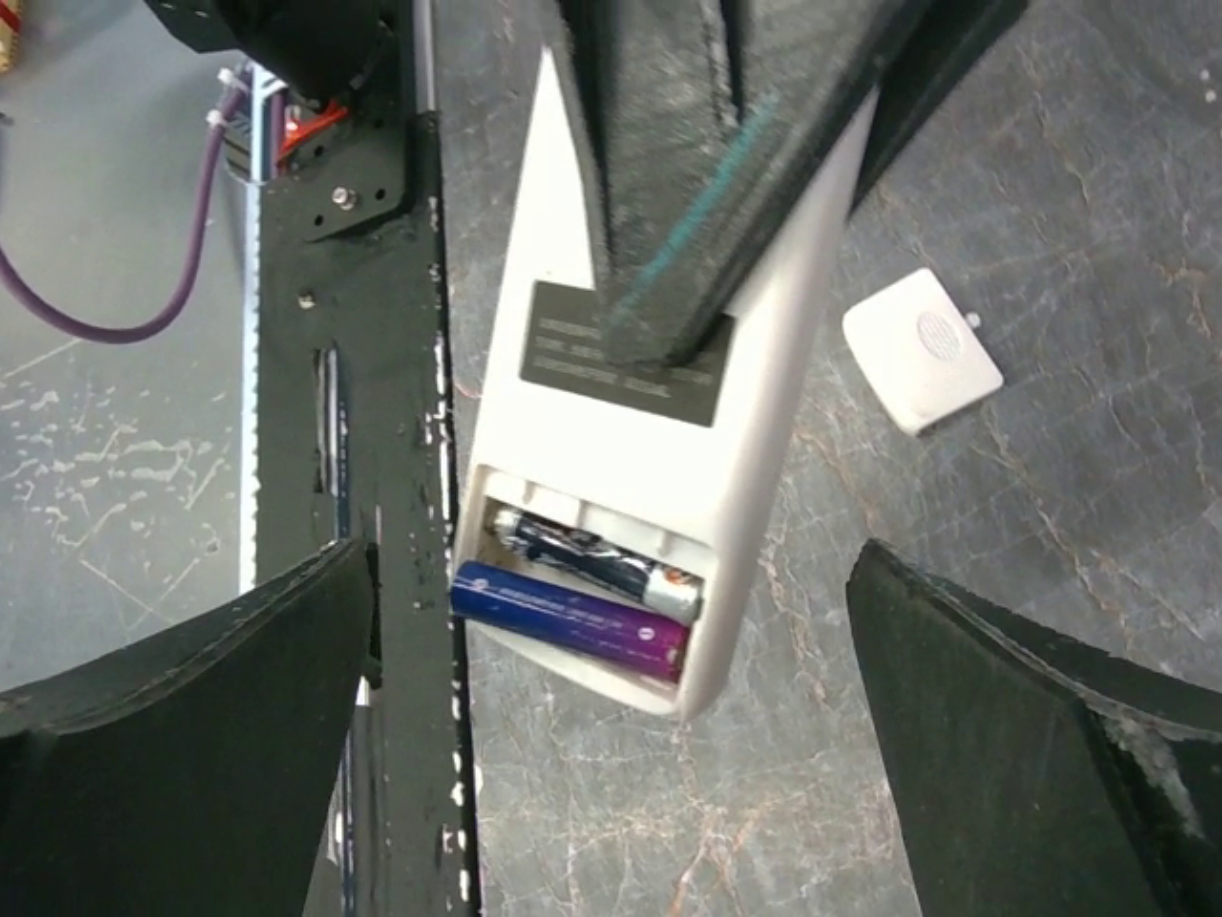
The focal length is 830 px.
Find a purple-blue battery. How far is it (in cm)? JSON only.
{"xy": [590, 625], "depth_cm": 13.7}
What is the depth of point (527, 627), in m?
0.141
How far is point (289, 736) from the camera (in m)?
0.110
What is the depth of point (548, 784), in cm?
31.1
